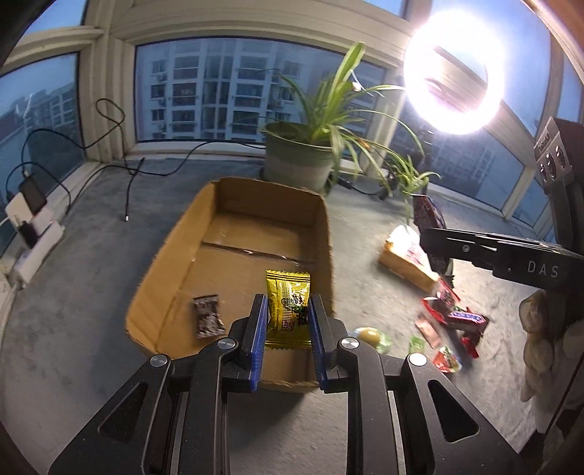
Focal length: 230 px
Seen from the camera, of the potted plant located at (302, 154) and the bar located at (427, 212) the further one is the potted plant.
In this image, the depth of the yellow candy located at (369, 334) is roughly 22.3 cm.
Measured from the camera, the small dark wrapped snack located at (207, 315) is 21.0 cm away.
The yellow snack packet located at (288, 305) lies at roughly 12.0 cm from the camera.
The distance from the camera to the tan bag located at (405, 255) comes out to 31.1 cm.
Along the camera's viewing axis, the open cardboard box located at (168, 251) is 21.0 cm out.
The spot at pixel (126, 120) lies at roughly 40.8 cm from the camera.
